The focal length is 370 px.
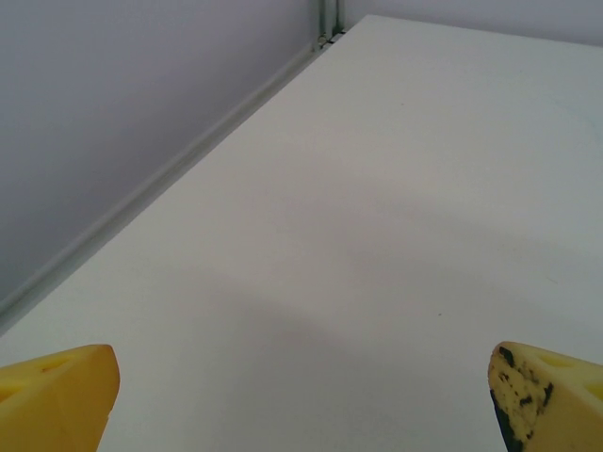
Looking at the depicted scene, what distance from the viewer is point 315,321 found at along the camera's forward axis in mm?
196

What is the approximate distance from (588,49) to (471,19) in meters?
0.114

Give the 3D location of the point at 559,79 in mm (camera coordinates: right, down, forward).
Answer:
(230, -129, 323)

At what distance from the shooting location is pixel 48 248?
0.276 m

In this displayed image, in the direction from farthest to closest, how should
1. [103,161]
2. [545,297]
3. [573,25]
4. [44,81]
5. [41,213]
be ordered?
[573,25], [103,161], [41,213], [44,81], [545,297]

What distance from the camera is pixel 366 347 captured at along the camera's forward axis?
0.185 m

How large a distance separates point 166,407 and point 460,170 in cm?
23.3

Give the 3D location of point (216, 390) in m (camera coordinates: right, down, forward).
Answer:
(-0.040, 0.079, 0.177)

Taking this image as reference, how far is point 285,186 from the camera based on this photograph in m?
0.265

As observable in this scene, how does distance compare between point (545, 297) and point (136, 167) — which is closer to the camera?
point (545, 297)

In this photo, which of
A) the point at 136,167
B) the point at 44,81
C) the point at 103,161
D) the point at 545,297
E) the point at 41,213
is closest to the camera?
the point at 545,297

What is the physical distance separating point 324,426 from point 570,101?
0.318m

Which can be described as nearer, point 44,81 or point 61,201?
point 44,81

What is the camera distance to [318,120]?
0.315 metres

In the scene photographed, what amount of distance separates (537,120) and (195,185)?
27.2 cm

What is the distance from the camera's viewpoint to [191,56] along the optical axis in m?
0.330

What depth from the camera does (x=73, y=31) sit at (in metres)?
0.242

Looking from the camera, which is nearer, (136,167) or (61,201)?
(61,201)

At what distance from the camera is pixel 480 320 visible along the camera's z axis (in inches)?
7.41

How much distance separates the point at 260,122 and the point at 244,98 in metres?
0.104

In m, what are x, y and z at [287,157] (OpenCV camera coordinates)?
(-0.008, -0.053, 0.287)

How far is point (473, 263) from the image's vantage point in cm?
21.1

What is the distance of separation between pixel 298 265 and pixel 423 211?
0.089m
